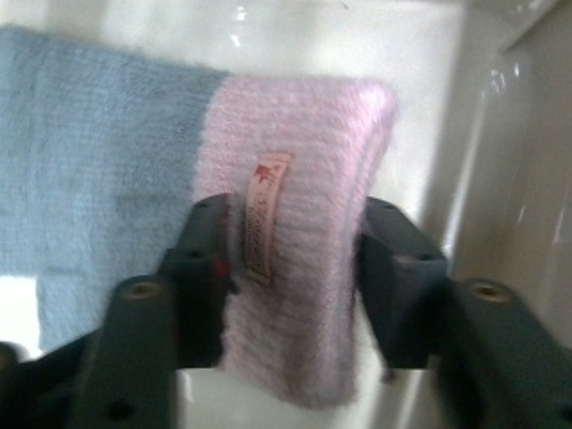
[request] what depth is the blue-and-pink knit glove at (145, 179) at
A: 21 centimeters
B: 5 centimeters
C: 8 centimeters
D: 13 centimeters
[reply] D
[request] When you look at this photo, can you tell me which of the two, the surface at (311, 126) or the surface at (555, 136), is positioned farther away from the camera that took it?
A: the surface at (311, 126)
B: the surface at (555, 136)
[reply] B
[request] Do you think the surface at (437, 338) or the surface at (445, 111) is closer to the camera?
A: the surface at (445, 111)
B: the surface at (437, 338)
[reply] B
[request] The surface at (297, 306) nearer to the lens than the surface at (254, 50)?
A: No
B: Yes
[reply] B
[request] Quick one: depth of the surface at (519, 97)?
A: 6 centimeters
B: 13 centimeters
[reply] B
